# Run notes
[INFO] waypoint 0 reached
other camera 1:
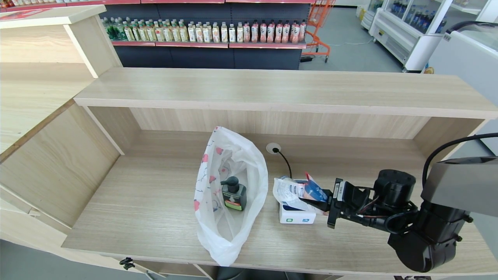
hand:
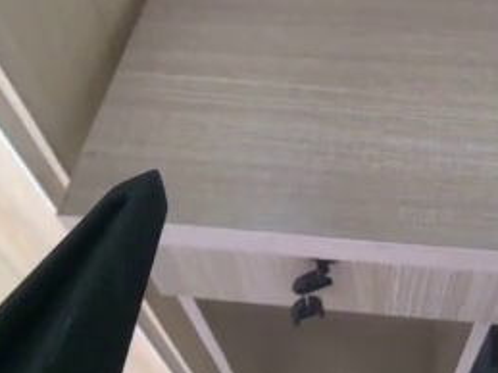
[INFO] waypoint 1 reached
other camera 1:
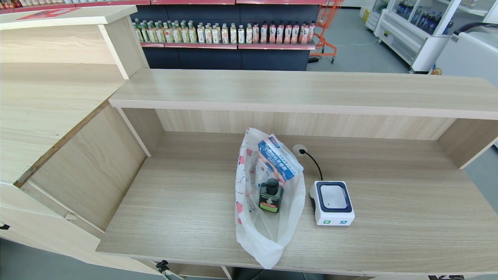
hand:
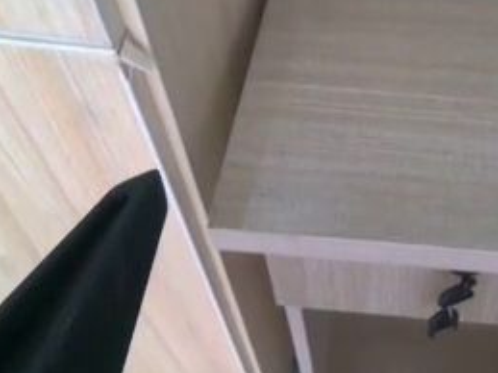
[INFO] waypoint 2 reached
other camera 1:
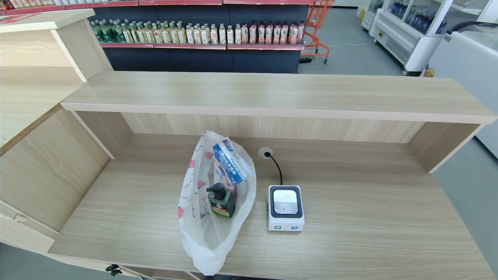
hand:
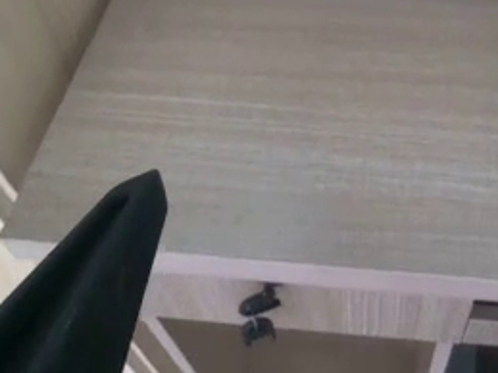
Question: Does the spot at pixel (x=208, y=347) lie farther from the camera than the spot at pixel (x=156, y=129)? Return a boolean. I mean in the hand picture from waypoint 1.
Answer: true

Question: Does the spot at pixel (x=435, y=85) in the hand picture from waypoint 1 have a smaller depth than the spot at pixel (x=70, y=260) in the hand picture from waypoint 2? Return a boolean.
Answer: false

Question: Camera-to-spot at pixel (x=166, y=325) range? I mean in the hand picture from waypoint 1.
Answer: roughly 0.694 metres

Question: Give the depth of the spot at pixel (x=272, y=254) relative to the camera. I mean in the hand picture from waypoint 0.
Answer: roughly 0.454 metres

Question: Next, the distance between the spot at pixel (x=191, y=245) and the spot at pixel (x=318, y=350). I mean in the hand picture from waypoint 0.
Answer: roughly 0.572 metres

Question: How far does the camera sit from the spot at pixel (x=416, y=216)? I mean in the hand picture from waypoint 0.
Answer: roughly 0.398 metres

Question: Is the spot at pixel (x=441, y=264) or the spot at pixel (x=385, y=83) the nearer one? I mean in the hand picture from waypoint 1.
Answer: the spot at pixel (x=441, y=264)

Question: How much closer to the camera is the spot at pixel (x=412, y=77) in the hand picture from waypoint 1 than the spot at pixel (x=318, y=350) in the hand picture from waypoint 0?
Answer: 0.474 metres

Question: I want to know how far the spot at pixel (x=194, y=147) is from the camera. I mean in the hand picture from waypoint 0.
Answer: roughly 0.455 metres

